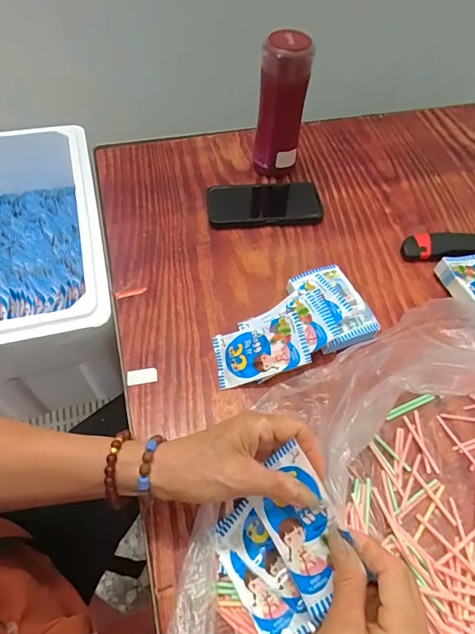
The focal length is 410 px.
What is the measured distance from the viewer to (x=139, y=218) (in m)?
0.605

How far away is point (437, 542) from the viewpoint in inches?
14.52

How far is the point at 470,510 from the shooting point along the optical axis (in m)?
0.384

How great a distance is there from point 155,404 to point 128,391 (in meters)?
0.035

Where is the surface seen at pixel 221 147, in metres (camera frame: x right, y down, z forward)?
(-0.027, -0.291, 0.700)

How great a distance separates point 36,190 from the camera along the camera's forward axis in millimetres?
758

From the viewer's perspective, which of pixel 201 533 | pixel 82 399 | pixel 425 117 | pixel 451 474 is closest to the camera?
pixel 201 533

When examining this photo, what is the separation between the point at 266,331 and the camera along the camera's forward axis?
46.3 cm

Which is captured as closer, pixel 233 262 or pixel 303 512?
pixel 303 512

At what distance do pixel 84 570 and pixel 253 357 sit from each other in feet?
1.124

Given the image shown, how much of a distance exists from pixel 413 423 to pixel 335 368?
10.0 centimetres

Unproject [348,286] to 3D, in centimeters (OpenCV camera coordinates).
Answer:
(13.8, -3.8, 50.9)

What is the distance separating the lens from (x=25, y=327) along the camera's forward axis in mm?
473

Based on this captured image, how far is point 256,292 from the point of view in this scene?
52.6 cm

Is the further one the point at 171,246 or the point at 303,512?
the point at 171,246

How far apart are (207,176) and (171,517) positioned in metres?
0.504

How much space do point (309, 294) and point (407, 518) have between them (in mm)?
246

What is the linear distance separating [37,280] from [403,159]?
0.643 metres

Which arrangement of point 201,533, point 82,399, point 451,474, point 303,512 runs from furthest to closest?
point 82,399 > point 451,474 > point 201,533 > point 303,512

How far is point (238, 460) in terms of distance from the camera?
300mm

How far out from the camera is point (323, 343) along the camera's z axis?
44.7cm

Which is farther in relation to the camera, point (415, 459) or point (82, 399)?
point (82, 399)

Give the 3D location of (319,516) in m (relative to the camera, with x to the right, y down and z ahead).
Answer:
(0.060, 0.146, 0.298)
